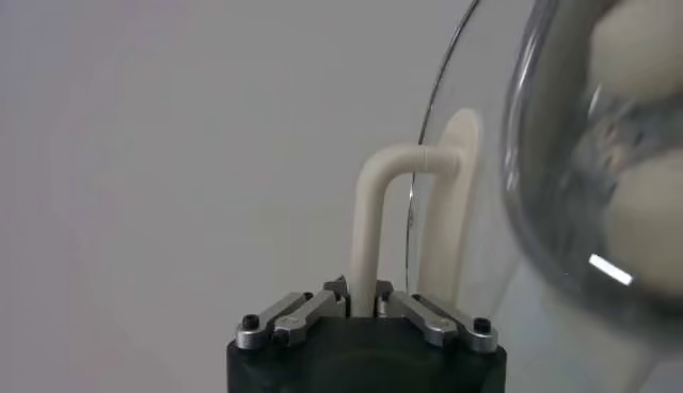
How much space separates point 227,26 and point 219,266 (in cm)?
37.4

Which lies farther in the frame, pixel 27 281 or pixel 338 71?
pixel 27 281

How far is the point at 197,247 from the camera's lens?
1.934ft

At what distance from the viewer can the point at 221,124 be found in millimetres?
529

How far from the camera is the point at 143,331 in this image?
62.8 cm

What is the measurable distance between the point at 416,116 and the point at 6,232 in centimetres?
68.0

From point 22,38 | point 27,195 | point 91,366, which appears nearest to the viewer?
point 22,38

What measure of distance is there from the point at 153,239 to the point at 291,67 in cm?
36.7

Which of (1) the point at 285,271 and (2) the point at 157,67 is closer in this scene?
(2) the point at 157,67

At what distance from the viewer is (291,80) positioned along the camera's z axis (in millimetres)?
503

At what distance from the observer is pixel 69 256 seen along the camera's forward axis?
59.0 centimetres

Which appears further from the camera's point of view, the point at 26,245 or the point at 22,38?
the point at 26,245

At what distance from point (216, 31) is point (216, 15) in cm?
2.0

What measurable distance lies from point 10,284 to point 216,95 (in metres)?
0.49

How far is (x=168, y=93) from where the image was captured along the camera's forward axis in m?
0.51

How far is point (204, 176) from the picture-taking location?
0.56m

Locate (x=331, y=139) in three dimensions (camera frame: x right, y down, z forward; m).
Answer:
(-0.018, -0.089, 0.534)

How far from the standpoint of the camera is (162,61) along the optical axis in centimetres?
49.9

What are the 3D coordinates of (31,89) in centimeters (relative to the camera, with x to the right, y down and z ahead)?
(-45.8, -15.9, 51.0)

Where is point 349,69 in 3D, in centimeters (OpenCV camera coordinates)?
(0.9, -18.1, 49.5)

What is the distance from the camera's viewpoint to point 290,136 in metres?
0.53

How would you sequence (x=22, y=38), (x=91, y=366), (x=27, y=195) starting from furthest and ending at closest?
1. (x=91, y=366)
2. (x=27, y=195)
3. (x=22, y=38)

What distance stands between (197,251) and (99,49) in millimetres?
332
